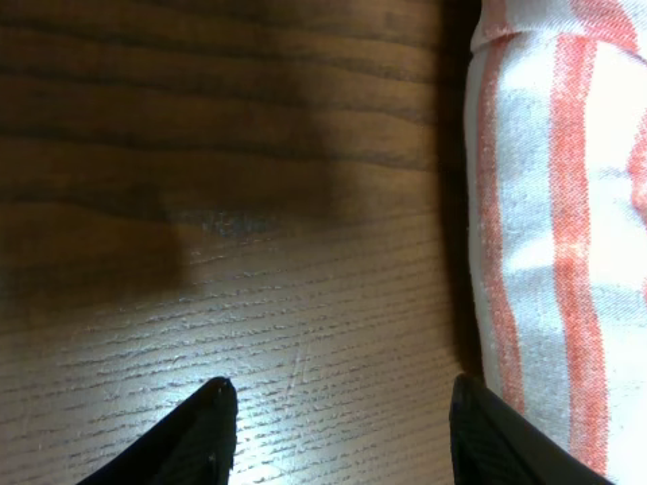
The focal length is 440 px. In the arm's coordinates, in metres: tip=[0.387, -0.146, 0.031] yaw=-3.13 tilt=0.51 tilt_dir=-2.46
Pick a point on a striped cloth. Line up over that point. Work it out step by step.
Striped cloth: at (613, 105)
Spot straight below the gripper: (277, 335)
Offset right in the picture ≈ 0.094 m
Offset up in the picture ≈ 0.070 m
Picture right, in the arm's axes = (cos(yaw), sin(yaw)) = (cos(-3.13), sin(-3.13)) = (-1.000, -0.012)
Picture up, in the arm's axes = (-sin(yaw), cos(yaw)) = (0.012, -1.000)
Move = offset right × picture right + offset up × picture up = 0.094 × (-1.000, -0.012) + 0.070 × (0.012, -1.000) = (-0.093, -0.071) m
Target = tip + move = (0.387, -0.146) + (-0.093, -0.071) = (0.294, -0.217) m
Length of the move = √((-0.093)² + (-0.071)²) = 0.117 m
Lined up already (within 0.02 m)? 0.117 ≥ 0.02, so no
